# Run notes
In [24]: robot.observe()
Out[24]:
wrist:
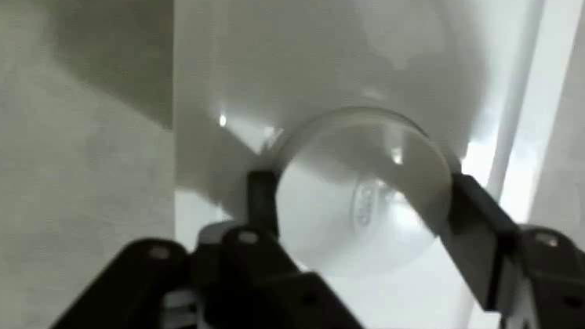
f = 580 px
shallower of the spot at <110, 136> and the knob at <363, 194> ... the knob at <363, 194>
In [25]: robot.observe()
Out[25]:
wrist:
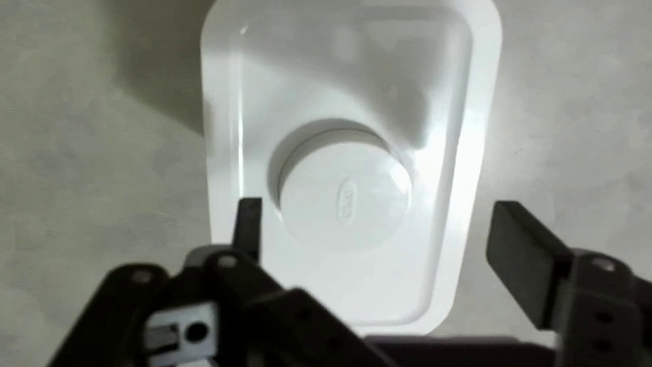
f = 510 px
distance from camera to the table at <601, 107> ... 38.0 cm
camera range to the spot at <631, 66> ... 36.8 cm
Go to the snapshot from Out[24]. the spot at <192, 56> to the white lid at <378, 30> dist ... 5.2 cm
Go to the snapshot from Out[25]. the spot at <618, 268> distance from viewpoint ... 12.6 cm
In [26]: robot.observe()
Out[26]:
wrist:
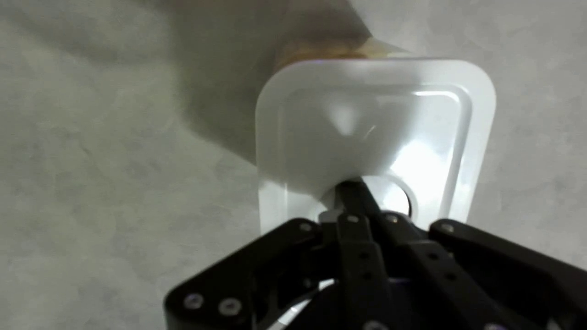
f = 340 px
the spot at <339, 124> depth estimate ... 15.6 cm
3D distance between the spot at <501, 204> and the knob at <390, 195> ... 26.6 cm
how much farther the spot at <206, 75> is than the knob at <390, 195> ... 12.7 cm
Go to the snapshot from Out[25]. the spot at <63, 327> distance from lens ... 43.9 cm
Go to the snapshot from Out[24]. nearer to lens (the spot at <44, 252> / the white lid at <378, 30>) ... the white lid at <378, 30>
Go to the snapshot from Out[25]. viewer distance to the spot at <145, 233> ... 40.1 cm
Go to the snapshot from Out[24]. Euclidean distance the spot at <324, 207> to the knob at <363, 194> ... 1.2 cm
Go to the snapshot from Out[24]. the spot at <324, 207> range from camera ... 16.4 cm
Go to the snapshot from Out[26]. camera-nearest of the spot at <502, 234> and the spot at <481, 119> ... the spot at <481, 119>
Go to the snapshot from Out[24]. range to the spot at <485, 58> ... 16.5 cm
